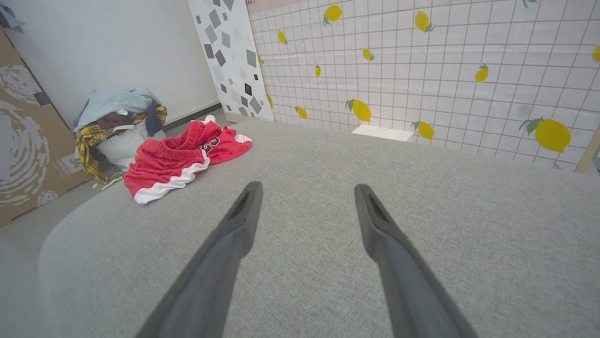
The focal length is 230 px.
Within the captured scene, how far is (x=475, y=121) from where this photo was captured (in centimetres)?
70.5

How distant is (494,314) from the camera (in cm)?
15.7

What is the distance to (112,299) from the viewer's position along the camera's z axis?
0.234 metres

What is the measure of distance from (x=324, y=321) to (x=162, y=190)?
12.05 inches

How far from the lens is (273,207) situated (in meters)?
0.288

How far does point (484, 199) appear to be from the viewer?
9.70 inches

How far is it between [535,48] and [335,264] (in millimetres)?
740

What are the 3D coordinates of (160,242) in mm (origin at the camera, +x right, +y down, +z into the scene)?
(-171, 91, 281)

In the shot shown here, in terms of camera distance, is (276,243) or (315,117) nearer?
(276,243)

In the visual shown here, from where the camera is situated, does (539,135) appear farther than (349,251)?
Yes

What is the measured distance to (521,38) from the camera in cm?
54.9

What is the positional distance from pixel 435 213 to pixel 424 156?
0.122 meters

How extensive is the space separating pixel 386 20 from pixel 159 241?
83.8 centimetres

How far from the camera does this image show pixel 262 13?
3.324 ft

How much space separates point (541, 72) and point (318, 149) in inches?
24.65

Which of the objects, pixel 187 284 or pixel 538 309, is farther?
pixel 538 309

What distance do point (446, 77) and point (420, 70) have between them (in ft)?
0.268

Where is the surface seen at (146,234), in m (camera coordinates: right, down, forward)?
(-0.200, 0.087, 0.298)

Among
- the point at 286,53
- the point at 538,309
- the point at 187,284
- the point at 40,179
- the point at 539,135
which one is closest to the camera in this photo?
the point at 187,284

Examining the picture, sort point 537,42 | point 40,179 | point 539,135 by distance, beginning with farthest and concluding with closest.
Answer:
point 40,179 > point 539,135 > point 537,42

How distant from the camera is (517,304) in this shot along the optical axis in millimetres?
159

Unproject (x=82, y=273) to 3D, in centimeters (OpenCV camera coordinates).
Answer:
(-26.5, 12.9, 27.1)

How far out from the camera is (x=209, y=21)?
1.267 meters
